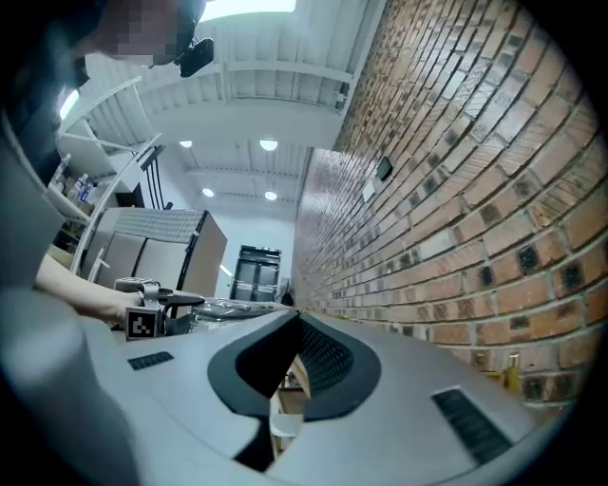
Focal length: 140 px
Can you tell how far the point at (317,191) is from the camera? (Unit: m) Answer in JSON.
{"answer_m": 2.19}
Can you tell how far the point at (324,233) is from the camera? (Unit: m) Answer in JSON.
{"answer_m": 1.55}
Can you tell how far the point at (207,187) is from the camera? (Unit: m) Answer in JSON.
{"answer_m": 6.29}
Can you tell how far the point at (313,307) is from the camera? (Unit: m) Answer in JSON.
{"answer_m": 1.55}
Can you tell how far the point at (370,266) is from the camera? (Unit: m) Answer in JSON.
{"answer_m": 0.64}
